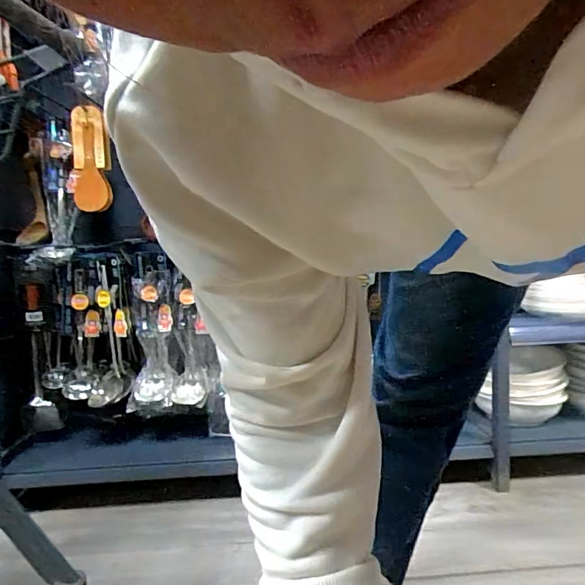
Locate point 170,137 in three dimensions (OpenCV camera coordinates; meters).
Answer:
(-0.052, -0.066, 0.195)

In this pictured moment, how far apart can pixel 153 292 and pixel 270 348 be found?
924 mm

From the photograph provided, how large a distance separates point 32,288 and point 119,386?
331 millimetres

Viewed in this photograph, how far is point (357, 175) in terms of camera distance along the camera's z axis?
22.4cm

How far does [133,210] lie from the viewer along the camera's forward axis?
1.18 metres

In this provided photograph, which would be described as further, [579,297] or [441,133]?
[579,297]

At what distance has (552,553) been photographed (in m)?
1.03

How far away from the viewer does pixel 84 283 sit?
1148 mm

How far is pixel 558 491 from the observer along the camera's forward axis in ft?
3.80

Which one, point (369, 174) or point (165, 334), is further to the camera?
point (165, 334)

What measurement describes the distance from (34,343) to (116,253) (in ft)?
1.08

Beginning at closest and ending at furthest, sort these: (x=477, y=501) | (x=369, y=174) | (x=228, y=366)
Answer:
(x=369, y=174)
(x=228, y=366)
(x=477, y=501)

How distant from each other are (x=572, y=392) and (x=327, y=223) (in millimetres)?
1273

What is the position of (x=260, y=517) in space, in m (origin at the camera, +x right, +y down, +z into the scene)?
(-0.022, 0.158, 0.317)

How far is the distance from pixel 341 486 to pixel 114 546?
3.230 feet

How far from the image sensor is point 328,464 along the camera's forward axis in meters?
0.31

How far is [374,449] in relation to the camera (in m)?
0.32

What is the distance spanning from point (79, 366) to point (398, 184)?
117.5 centimetres

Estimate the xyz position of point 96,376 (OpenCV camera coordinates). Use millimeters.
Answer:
(-514, 221, 1191)

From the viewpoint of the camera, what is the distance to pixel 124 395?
117.9 cm

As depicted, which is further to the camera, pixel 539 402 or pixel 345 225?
pixel 539 402

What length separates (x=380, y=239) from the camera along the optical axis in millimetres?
254

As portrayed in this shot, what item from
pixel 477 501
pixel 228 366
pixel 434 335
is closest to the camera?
pixel 228 366
